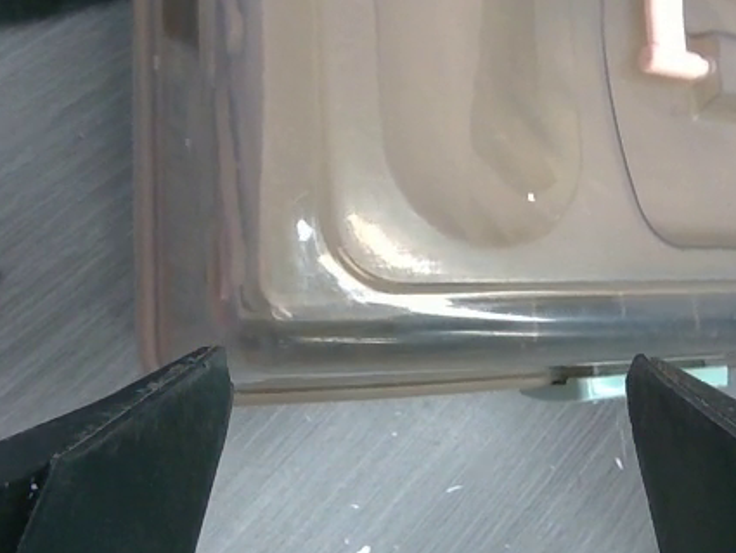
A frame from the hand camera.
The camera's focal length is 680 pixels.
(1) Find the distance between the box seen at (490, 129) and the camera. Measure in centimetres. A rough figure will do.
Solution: Estimated at 19 cm.
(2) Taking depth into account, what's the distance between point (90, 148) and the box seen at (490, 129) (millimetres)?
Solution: ~237 mm
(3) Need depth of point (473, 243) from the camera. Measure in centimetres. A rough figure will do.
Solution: It's roughly 18 cm from the lens.
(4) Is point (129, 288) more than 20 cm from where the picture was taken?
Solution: yes
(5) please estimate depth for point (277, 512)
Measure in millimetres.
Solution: That's 360 mm.
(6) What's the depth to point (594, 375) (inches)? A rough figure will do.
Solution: I'd say 8 in.
